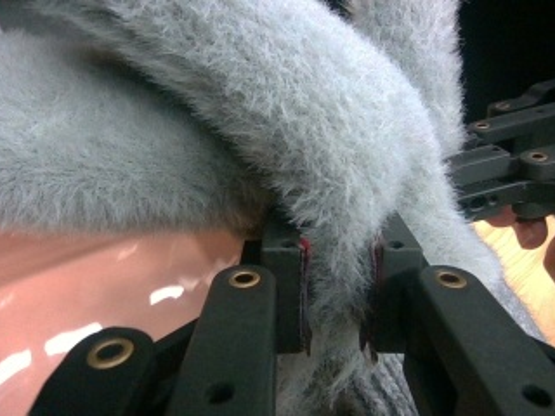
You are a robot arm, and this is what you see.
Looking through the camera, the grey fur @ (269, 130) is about 3.1 in away.
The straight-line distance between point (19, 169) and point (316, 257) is 2.7 in.
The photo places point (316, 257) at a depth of 3.3 in.
